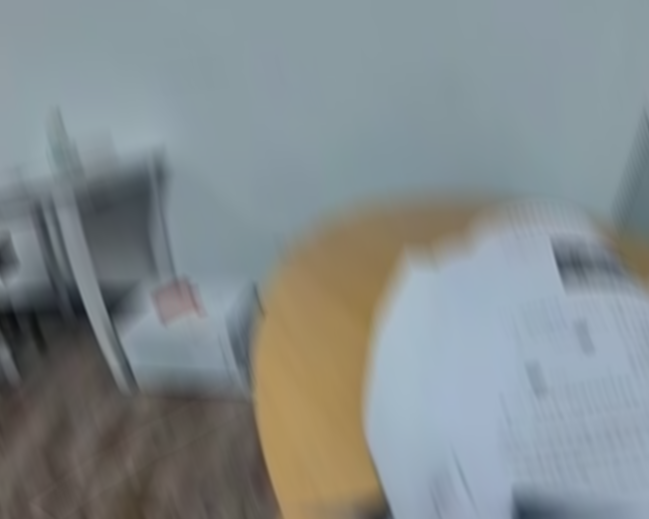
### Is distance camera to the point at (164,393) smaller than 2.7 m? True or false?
true

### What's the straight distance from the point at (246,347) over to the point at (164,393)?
Somewhere around 0.39 m.

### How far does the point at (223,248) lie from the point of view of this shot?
Close to 1.70 m.

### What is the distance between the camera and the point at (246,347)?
Estimated at 1.34 m.

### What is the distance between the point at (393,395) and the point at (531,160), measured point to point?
I get 1.53 m.

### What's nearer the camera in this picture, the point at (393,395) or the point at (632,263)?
the point at (393,395)

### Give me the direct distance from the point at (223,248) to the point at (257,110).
My estimate is 0.64 m.

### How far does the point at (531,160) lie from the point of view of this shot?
The camera is 1.29 m from the point at (531,160).

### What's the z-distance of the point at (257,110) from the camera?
The camera is 1.46 m from the point at (257,110).

